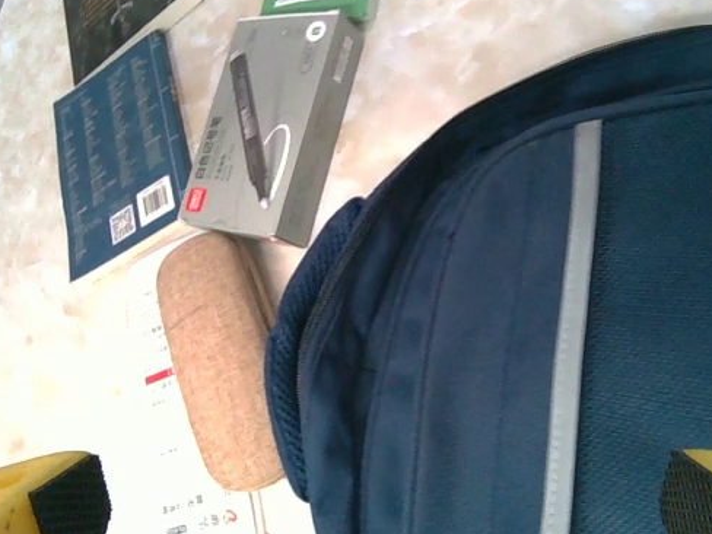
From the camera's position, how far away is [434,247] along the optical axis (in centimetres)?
25.6

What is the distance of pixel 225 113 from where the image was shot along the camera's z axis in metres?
0.383

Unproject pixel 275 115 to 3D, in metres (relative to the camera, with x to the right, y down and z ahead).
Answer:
(-0.050, -0.094, 0.360)

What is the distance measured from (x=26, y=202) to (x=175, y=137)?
197 millimetres

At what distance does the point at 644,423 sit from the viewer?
193mm

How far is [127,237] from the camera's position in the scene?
1.452 ft

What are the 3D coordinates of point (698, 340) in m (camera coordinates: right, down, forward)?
(0.118, 0.026, 0.192)

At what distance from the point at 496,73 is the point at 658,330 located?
0.189 m

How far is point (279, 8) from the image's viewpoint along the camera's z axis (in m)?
0.411

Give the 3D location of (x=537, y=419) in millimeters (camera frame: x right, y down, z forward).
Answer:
(67, 57, 210)

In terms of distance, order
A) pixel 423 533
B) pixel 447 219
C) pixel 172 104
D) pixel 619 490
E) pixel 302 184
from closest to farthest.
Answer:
pixel 619 490, pixel 423 533, pixel 447 219, pixel 302 184, pixel 172 104

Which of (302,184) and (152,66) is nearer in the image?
(302,184)

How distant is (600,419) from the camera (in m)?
0.201

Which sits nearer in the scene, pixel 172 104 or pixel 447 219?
pixel 447 219

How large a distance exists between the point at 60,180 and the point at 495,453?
44.1 centimetres

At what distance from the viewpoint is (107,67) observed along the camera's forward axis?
19.94 inches

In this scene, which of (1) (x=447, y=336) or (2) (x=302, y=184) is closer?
(1) (x=447, y=336)

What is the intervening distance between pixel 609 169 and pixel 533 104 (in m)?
0.061

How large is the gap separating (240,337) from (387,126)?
157 millimetres

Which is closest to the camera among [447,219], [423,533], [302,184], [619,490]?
[619,490]

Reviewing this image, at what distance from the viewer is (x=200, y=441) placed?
1.079ft

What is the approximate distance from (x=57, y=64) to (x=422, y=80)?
40.5 cm

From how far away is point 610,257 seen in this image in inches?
8.47
